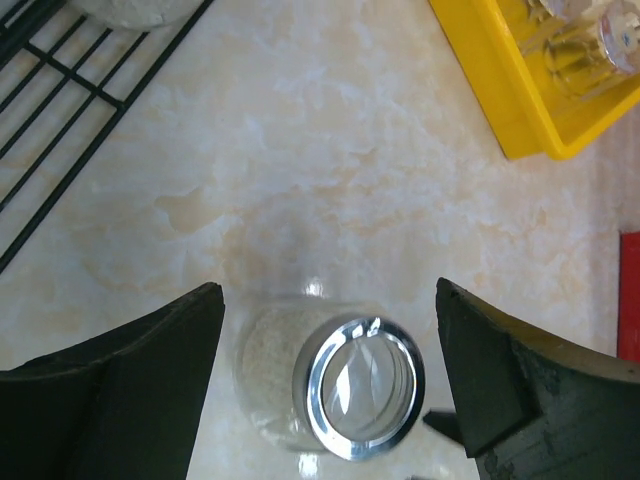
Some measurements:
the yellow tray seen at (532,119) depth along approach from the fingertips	21.6 cm.
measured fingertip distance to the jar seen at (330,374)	5.6 cm.
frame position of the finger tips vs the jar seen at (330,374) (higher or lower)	Higher.
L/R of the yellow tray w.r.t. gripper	Right.
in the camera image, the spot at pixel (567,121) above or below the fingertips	Above.
